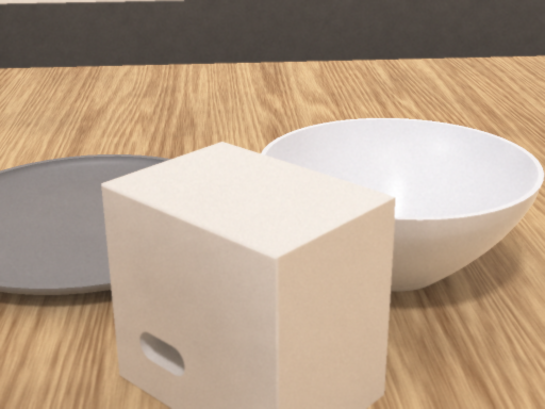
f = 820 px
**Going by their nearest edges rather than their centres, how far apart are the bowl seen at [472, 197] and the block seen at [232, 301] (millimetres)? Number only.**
18

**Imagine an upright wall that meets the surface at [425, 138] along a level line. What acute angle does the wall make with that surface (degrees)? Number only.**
22

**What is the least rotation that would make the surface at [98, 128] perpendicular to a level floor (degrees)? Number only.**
90

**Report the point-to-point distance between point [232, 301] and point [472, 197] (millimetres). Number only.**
165

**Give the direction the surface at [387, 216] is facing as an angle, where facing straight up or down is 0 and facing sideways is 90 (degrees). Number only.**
90

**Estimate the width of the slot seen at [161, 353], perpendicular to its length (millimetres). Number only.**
10

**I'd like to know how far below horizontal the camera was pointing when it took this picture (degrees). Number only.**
24

